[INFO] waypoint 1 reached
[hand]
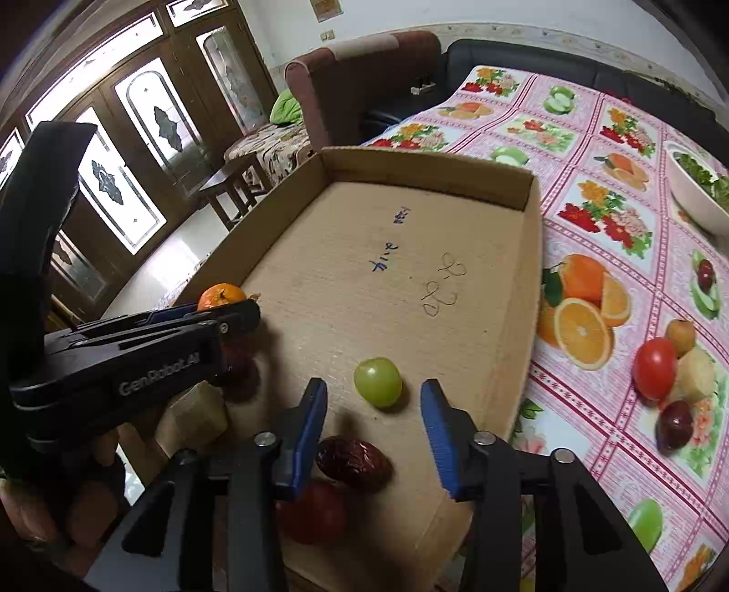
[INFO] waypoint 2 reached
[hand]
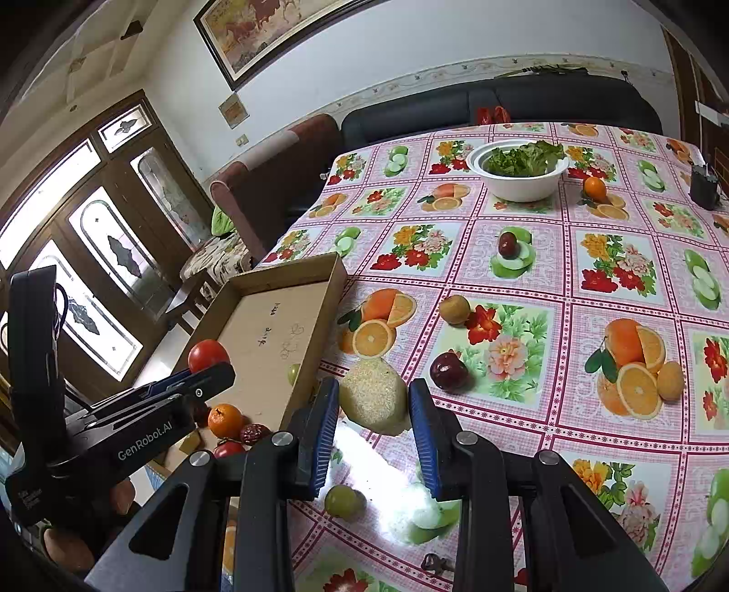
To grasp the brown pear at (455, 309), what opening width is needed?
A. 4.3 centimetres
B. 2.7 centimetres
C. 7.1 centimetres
B
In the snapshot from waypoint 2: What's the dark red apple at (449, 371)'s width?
2.6 centimetres
